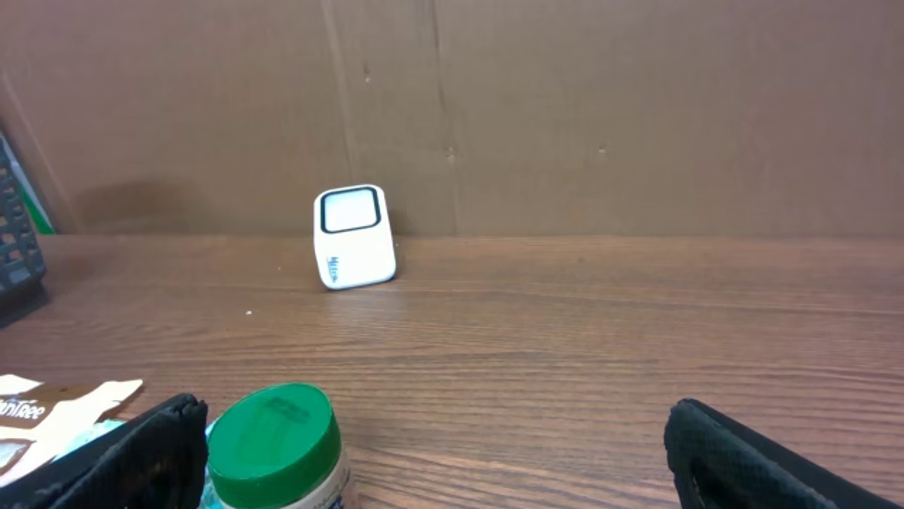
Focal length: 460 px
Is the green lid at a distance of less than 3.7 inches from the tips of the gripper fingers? No.
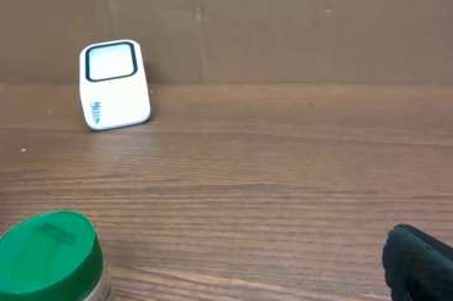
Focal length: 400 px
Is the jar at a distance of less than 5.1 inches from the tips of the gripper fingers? No.
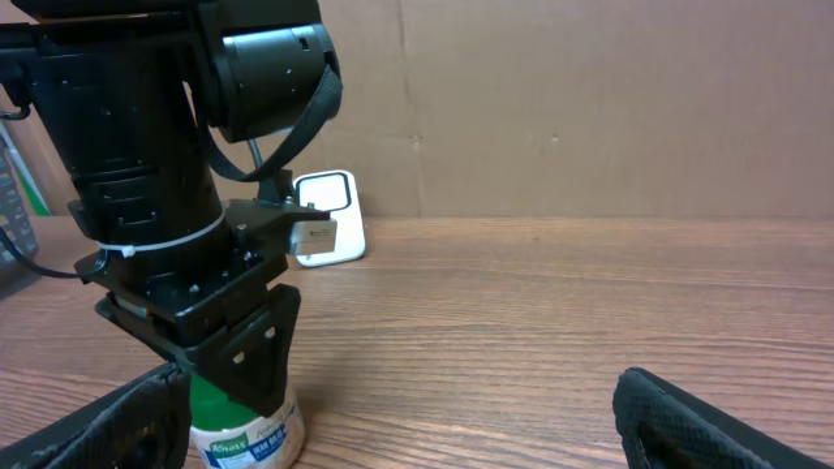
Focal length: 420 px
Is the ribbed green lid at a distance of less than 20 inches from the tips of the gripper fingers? Yes.
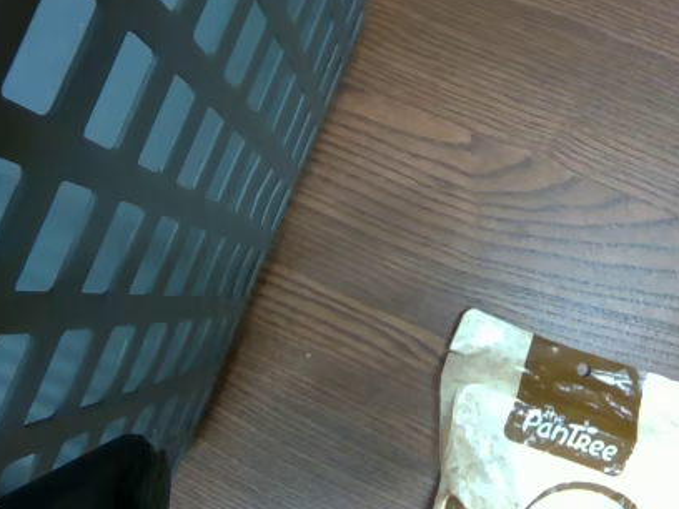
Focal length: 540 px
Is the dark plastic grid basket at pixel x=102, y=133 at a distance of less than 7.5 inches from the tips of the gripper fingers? Yes.
